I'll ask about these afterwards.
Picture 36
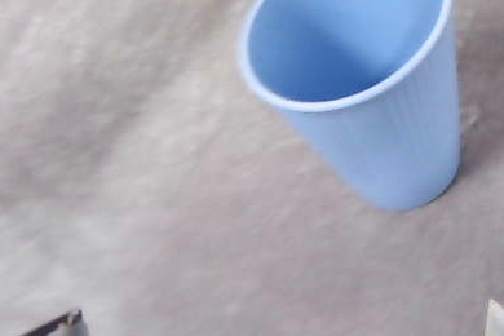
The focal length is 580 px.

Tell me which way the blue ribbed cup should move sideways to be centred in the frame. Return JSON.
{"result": "left"}

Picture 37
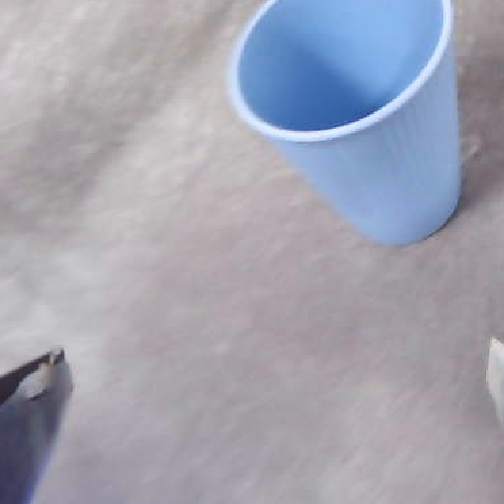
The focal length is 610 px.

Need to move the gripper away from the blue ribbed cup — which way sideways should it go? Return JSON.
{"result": "left"}

